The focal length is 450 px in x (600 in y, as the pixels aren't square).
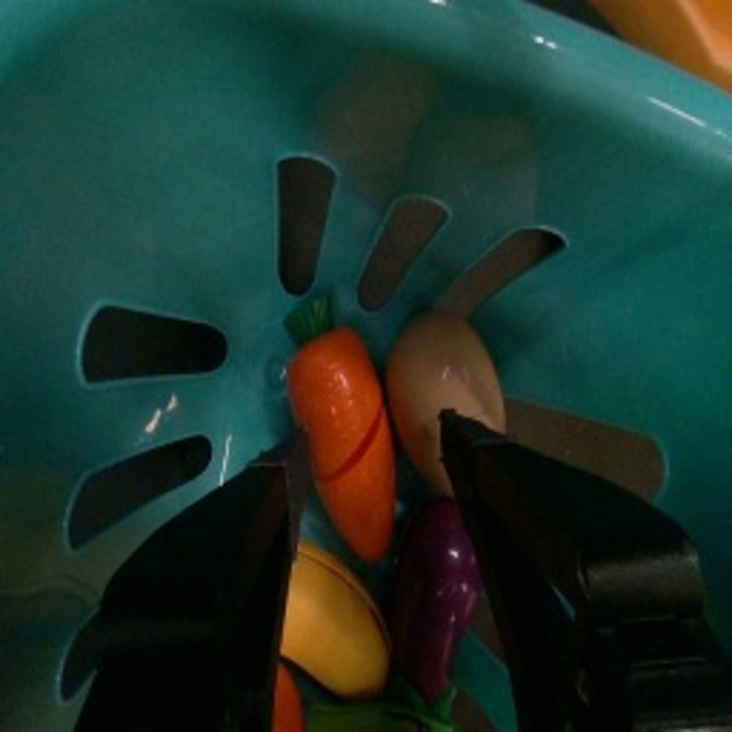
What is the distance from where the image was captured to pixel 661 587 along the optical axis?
0.072 meters

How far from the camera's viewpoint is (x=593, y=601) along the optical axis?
2.79 inches

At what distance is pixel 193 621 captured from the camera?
69mm

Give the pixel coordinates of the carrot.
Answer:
[350, 436]

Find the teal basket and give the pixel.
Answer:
(201, 172)

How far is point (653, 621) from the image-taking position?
72 millimetres

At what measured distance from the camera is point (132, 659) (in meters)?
0.068

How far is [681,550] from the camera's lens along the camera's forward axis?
73 mm
